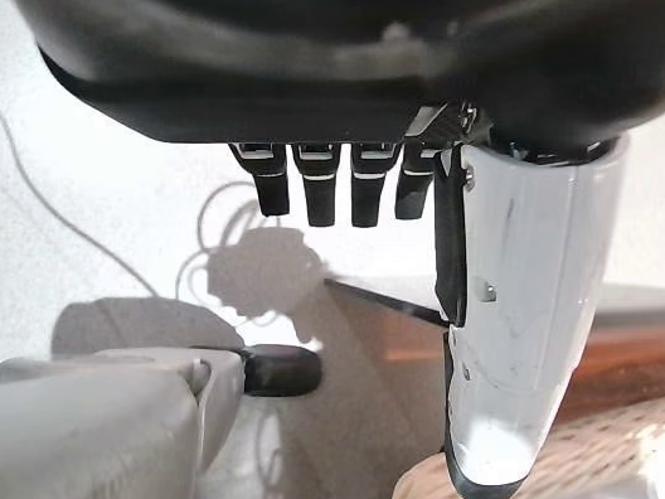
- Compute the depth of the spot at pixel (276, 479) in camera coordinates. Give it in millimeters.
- 518 millimetres
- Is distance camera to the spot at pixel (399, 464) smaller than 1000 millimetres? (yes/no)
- Yes
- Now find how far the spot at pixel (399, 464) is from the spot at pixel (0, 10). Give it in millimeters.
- 765 millimetres
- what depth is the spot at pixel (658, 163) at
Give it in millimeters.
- 626 millimetres
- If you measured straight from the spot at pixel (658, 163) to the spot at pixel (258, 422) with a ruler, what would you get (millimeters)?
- 708 millimetres
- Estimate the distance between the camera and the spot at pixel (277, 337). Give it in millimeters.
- 532 millimetres
